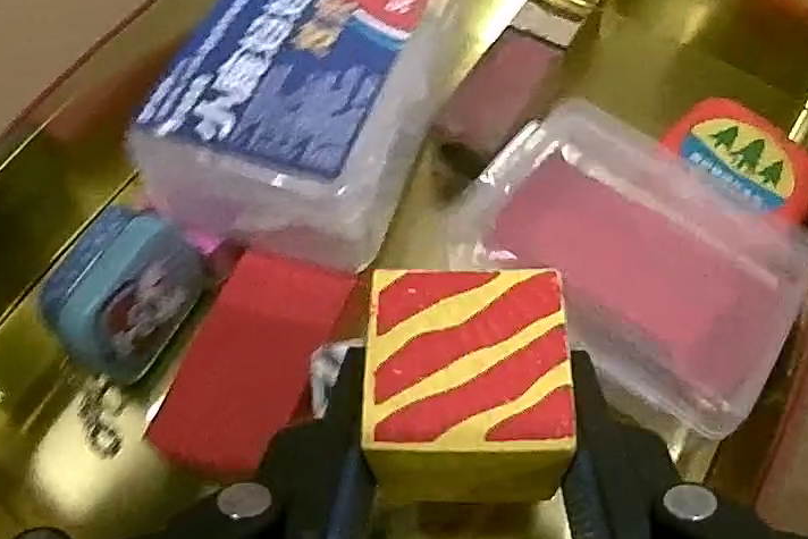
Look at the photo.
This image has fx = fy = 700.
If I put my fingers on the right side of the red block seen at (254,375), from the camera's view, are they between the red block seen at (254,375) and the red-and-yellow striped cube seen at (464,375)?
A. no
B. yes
B. yes
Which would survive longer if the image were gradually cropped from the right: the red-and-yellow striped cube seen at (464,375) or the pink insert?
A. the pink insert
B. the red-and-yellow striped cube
B. the red-and-yellow striped cube
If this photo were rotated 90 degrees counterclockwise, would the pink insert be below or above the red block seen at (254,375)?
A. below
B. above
B. above
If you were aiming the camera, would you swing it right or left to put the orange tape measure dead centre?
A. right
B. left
A. right
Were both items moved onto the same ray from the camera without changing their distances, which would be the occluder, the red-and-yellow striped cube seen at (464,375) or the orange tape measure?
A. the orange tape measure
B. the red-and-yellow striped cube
B. the red-and-yellow striped cube
